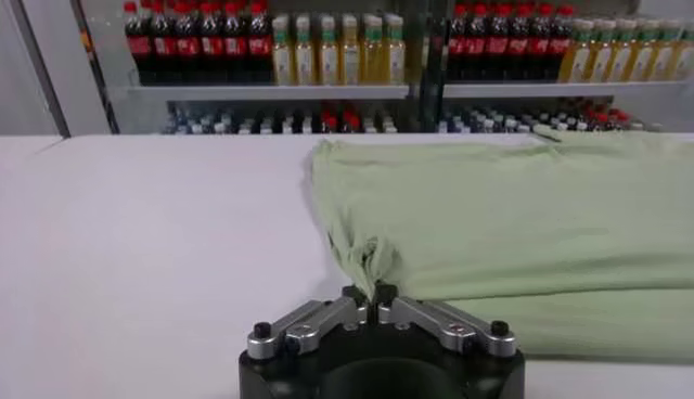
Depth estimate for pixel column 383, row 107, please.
approx. 139.6 centimetres
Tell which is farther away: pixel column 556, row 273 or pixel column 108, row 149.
pixel column 108, row 149
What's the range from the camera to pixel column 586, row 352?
approx. 22.4 centimetres
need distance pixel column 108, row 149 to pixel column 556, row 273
approx. 50.9 centimetres
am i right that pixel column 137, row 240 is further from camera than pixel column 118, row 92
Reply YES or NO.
NO
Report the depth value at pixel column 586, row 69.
approx. 119.8 centimetres
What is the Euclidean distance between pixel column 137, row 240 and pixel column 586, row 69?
approx. 141.9 centimetres
